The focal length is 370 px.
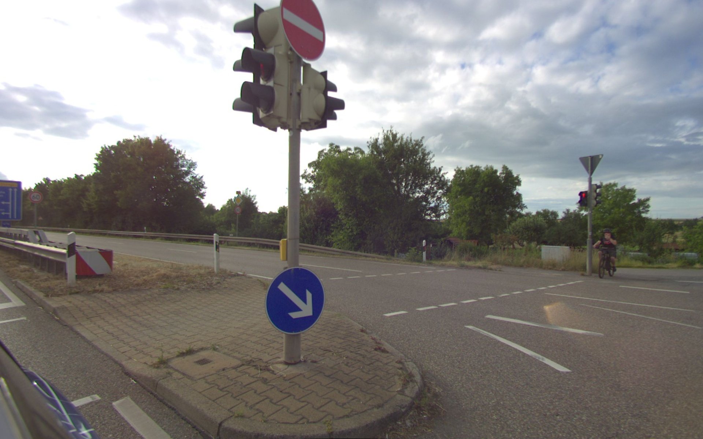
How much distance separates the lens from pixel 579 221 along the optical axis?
192 feet

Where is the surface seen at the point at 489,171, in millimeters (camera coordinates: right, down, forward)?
(20673, -6556, 52671)

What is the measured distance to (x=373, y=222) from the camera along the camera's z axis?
2234cm

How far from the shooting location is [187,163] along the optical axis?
45.1 metres

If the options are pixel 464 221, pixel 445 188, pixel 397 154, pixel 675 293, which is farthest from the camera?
pixel 464 221

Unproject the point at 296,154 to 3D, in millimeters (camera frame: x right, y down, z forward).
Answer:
(-449, -558, 3309)

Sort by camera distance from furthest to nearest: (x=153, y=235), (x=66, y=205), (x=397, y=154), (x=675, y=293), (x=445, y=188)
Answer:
(x=66, y=205) > (x=153, y=235) > (x=445, y=188) > (x=397, y=154) > (x=675, y=293)

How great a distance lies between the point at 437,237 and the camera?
69934mm

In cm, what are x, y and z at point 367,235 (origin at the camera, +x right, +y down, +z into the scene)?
(126, 101, 2204)

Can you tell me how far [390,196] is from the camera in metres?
21.0

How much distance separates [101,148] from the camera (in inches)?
1820

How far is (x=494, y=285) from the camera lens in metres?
10.2

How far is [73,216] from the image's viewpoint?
68.0 meters

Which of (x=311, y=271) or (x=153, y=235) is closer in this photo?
(x=311, y=271)

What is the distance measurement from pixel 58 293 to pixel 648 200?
6634 centimetres

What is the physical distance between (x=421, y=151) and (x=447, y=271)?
30.4 feet

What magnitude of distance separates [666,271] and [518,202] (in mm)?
33458

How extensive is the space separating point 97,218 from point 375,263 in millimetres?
56303

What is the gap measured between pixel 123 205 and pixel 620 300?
4837 cm

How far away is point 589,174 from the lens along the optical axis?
13.5 m

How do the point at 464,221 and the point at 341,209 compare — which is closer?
the point at 341,209

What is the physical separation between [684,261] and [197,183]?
151 ft

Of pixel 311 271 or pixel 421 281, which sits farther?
pixel 311 271
